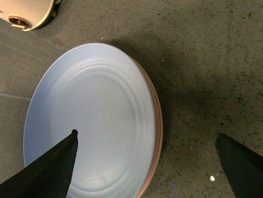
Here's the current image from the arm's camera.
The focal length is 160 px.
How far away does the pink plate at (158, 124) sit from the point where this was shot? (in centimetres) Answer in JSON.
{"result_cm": 16.4}

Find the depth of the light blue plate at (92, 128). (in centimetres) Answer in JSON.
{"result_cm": 22.3}

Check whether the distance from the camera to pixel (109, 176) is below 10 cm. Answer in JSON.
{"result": false}

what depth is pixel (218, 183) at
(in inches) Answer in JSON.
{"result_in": 6.2}

